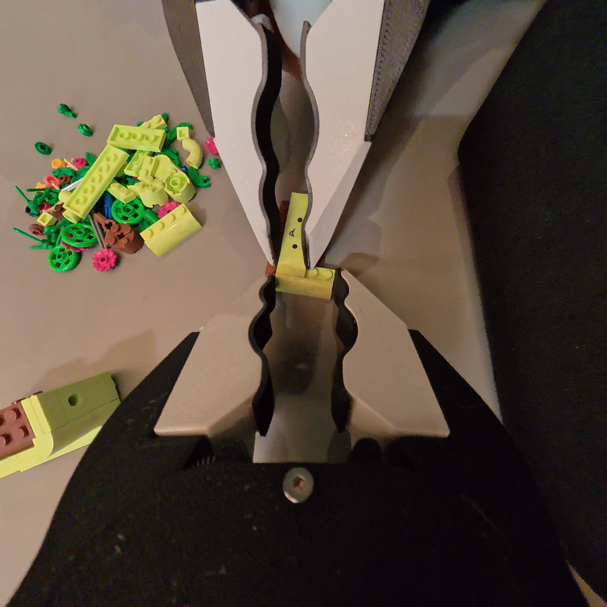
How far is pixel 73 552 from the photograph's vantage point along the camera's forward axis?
4.4 cm

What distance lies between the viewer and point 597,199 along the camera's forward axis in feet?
0.330

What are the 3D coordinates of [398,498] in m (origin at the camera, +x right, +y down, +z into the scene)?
(0.018, 0.036, 0.048)

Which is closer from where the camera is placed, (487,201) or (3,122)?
(487,201)

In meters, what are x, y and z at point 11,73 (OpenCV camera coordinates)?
(-0.226, -0.177, 0.204)

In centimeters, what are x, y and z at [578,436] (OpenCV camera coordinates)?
(10.7, 5.2, 10.2)

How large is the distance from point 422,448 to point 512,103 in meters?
0.163

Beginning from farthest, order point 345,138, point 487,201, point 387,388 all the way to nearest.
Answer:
point 487,201 > point 345,138 > point 387,388

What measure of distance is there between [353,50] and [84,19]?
10.48 inches

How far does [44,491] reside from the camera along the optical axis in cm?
14.0

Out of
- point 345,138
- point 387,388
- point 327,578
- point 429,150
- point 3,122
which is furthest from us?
point 3,122

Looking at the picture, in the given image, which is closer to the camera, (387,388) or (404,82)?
(387,388)

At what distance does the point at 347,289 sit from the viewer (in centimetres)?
12.0

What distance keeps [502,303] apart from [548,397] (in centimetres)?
4.4

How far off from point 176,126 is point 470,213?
0.196 m

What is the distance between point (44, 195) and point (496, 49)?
312mm

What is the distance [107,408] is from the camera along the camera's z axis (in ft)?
0.444

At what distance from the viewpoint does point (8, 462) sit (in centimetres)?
10.5

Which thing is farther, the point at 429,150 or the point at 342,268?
the point at 429,150

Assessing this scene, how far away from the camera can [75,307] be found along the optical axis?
0.527ft

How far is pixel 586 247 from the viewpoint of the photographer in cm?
10.2

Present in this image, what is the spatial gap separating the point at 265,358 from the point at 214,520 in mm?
43

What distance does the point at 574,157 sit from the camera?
10.7 cm
